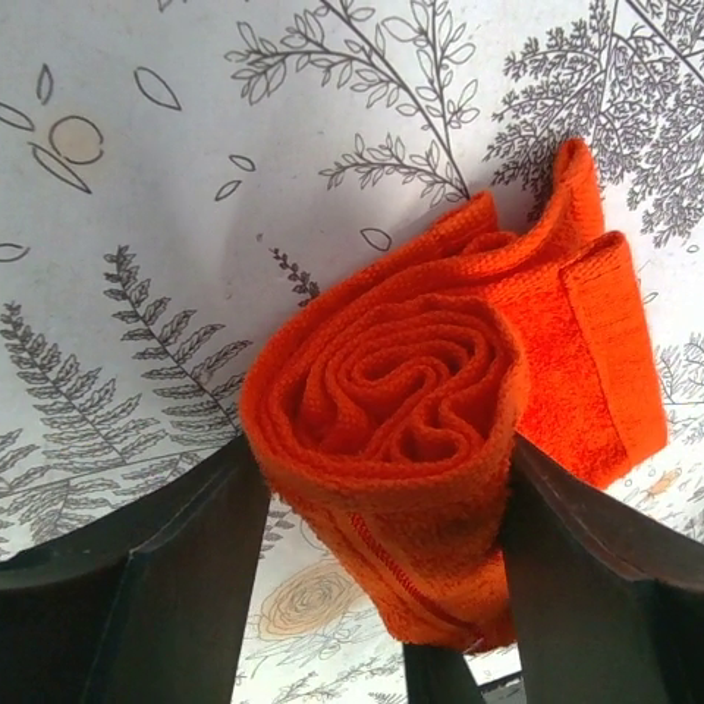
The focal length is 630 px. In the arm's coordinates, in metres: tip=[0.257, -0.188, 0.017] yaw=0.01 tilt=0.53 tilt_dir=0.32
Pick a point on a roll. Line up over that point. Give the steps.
Roll: at (398, 411)
Where the gripper would land: (380, 441)
Offset right in the image ≈ -0.005 m (as if seen from straight overhead; perspective puts the point's pixel right of the landing spot)
Offset up in the image ≈ 0.028 m
Image right, in the arm's axes = (cos(yaw), sin(yaw)) = (cos(0.01), sin(0.01)) = (1.000, 0.010)
Image up, in the arm's axes = (-sin(yaw), cos(yaw)) = (-0.010, 1.000)
Move = offset right × image right + offset up × image up = -0.005 × (1.000, 0.010) + 0.028 × (-0.010, 1.000) = (-0.005, 0.028) m
Target = tip + move = (0.257, -0.188) + (-0.005, 0.028) = (0.252, -0.160) m
Length of the move = √((-0.005)² + 0.028²) = 0.028 m
Lined up before moving (within 0.02 m)? 0.028 ≥ 0.02, so no
